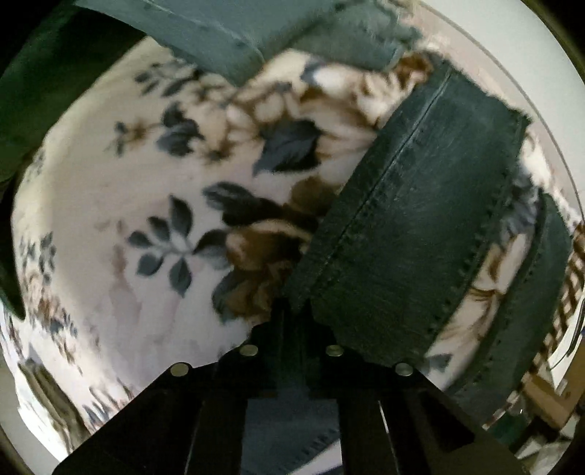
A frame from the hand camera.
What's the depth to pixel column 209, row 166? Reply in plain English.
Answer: That's 134 mm.
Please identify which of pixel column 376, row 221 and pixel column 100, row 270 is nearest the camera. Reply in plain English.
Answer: Pixel column 376, row 221 is nearer.
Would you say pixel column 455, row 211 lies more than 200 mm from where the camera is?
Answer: no
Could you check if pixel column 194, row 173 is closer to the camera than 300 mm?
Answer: yes
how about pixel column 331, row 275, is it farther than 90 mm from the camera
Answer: yes
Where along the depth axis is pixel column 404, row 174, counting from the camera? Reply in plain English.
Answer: I'd say 115 mm.
